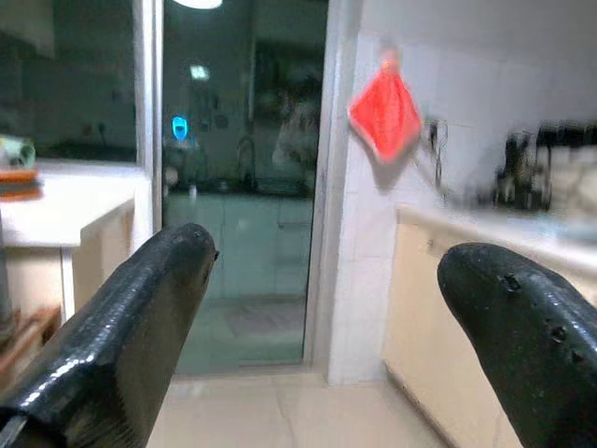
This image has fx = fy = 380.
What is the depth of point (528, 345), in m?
0.068
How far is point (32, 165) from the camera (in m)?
0.992
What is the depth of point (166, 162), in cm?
126.0
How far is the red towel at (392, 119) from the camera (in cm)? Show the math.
Physical size: about 22.3 cm
Opposite edges: (368, 86), (409, 142)
Size in the image = sqrt((409 - 368)^2 + (142 - 86)^2) = 69 px
Distance = focal length * physical size / size in the image = 380 * 22.3 / 69 = 122.8 cm
